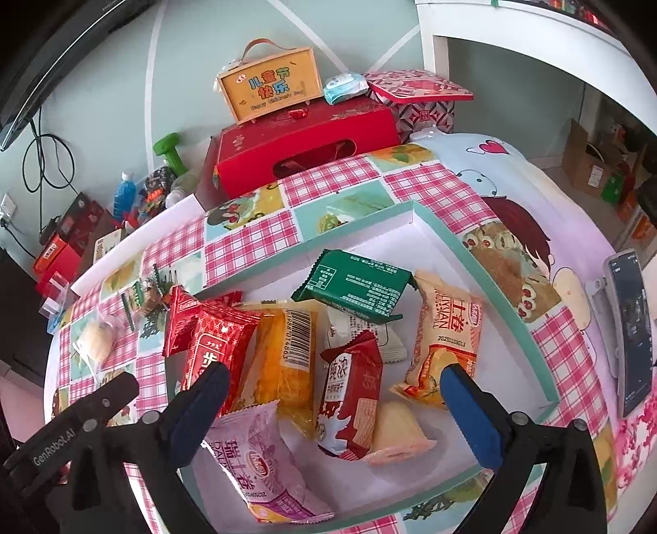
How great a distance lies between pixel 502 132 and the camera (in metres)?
0.687

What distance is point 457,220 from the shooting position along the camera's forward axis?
24.6cm

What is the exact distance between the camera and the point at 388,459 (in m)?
0.131

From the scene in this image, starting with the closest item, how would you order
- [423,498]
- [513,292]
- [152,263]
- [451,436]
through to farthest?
[423,498], [451,436], [513,292], [152,263]

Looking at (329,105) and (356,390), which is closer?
(356,390)

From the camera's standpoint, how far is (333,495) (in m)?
0.142

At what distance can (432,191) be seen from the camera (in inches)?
11.02

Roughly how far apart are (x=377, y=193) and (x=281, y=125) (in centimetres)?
27.8

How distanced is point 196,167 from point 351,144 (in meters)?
0.435

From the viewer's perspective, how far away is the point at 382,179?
11.81 inches

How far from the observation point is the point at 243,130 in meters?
0.442

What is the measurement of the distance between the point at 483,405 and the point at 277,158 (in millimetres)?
440

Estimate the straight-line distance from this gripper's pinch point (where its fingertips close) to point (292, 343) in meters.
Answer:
0.048

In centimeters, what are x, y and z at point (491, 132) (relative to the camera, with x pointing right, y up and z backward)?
(60.7, 60.4, -68.4)

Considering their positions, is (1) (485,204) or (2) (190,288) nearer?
(1) (485,204)

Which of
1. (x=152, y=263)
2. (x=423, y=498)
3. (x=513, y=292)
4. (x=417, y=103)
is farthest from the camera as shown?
(x=417, y=103)

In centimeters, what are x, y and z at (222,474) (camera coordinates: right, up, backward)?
(-9.6, -16.0, -16.1)

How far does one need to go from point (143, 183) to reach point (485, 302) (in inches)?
31.10

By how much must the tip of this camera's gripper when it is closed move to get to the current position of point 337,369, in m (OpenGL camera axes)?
(0.002, -0.017, -0.033)

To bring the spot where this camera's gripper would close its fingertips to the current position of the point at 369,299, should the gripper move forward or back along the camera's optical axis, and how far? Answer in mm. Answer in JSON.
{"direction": "forward", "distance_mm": 42}

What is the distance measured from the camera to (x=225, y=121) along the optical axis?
49.3cm

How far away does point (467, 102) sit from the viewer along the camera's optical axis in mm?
580

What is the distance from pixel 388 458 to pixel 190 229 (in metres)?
0.372

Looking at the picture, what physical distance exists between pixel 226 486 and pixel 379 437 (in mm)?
146

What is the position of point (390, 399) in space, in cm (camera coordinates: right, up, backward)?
(4.3, -8.2, -17.3)

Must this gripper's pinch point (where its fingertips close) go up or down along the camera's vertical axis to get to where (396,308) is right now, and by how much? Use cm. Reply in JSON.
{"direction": "up", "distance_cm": 2.1}

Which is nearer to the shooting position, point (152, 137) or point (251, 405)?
point (251, 405)
